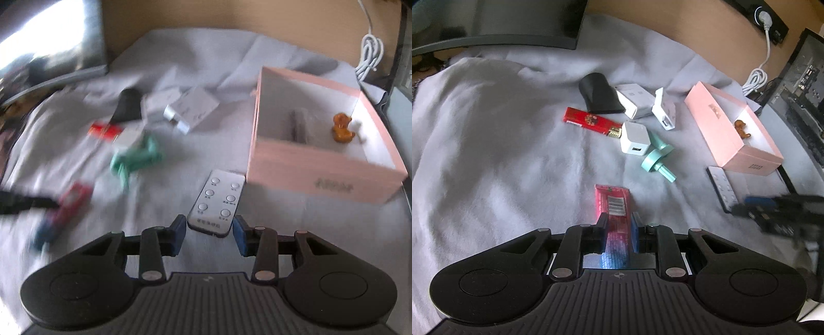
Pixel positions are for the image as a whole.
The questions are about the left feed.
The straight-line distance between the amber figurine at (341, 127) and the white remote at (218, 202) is 0.23 m.
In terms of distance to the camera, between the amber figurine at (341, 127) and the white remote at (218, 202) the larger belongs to the amber figurine.
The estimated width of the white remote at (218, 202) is 0.04 m.
